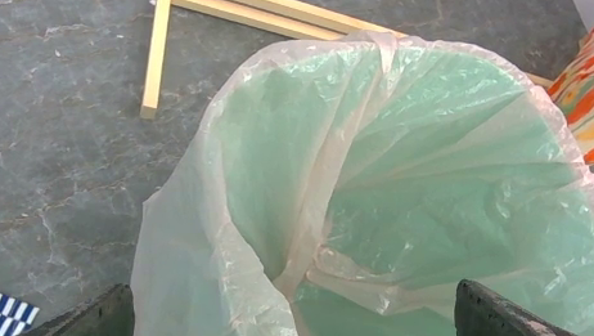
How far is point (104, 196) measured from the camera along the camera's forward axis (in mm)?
467

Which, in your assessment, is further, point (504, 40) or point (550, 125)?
point (504, 40)

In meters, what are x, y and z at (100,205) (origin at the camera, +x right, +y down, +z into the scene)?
(-0.163, 0.032, 0.462)

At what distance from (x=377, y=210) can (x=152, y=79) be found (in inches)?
9.17

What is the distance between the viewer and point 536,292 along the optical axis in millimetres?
308

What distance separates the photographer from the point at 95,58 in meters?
0.514

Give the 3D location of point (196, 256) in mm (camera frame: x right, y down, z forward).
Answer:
(-41, 36, 225)

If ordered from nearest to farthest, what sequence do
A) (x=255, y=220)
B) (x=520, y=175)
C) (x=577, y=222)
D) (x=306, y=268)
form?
(x=577, y=222), (x=520, y=175), (x=255, y=220), (x=306, y=268)

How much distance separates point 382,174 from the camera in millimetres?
386

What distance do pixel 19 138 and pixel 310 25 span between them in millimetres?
306

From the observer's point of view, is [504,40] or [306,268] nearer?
[306,268]

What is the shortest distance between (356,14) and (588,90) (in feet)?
0.893

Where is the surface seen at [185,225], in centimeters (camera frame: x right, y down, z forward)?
(-4.7, 2.5, 23.5)

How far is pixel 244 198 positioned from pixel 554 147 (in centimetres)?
17.8

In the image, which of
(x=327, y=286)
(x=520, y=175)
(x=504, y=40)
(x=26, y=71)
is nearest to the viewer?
(x=520, y=175)

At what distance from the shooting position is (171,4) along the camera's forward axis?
56.8 cm

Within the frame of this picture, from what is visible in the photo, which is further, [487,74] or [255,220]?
[255,220]

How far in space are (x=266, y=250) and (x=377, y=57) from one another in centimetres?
16.0

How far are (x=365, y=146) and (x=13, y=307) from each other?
282 millimetres

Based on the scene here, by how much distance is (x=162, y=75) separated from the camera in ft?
1.751

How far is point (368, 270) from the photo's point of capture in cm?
42.1

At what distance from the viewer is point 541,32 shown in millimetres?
797

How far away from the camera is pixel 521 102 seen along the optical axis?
31.6 centimetres
